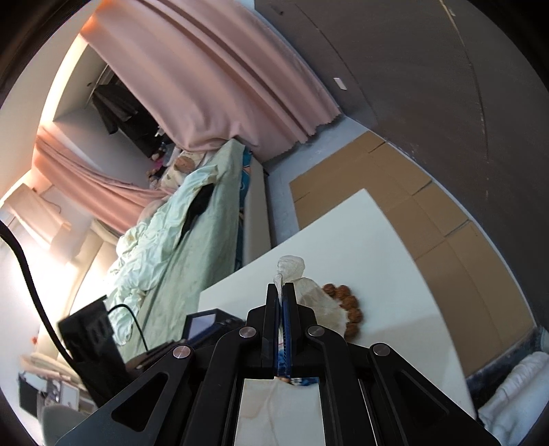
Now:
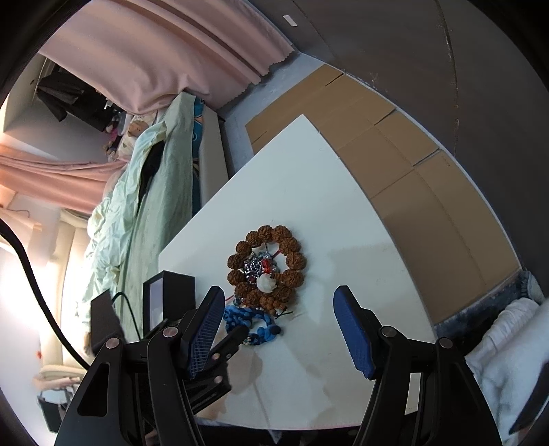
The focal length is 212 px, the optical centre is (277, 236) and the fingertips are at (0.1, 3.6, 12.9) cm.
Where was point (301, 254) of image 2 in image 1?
[359, 310]
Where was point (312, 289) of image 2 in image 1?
[365, 340]
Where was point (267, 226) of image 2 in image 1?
[331, 285]
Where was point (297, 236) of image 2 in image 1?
[357, 295]
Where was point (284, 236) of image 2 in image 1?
[347, 294]
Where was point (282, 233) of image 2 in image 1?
[345, 291]
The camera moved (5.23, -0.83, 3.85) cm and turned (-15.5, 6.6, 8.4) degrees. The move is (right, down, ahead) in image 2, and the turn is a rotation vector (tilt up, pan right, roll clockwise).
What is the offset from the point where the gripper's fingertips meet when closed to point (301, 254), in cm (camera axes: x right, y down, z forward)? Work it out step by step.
Match in image 1: (359, 310)
Lens distortion: too large to triangulate
Depth ≈ 20.5 cm
Right of the camera = (x - centre x) · depth / focal length = (301 - 277) · 20.5 / 212 = 2.3 cm
Down from the camera = (y - centre y) · depth / focal length = (254 - 236) · 20.5 / 212 = 1.7 cm
From the fingertips = (right, down, depth) - fingertips = (2.3, 1.7, 20.5) - (0.1, 3.6, 12.9) = (2.2, -1.9, 7.6) cm
If I closed now, would that point be between the fingertips? no
